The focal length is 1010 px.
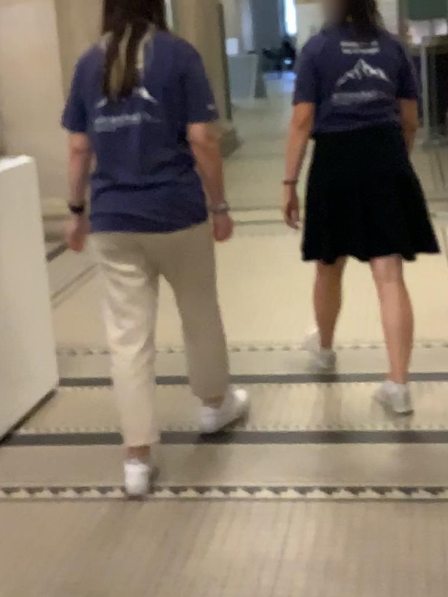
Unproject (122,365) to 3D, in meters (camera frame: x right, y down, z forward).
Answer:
(-0.33, 0.21, 3.30)

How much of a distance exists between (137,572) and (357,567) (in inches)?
23.5

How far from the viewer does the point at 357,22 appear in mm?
3646

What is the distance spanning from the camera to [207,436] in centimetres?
366

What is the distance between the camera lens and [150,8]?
125 inches

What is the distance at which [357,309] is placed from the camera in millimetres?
4928

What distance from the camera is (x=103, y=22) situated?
10.6 ft

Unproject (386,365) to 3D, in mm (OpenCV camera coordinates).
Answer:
(662, 271, 4165)

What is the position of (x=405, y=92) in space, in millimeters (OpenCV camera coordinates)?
(692, -785, 3801)

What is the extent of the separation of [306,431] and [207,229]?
2.86 feet

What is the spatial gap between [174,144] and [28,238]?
939mm

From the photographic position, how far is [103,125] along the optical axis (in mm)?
3201

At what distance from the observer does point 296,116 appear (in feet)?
12.2

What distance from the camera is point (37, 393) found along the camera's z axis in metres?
4.06

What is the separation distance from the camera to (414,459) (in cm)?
337
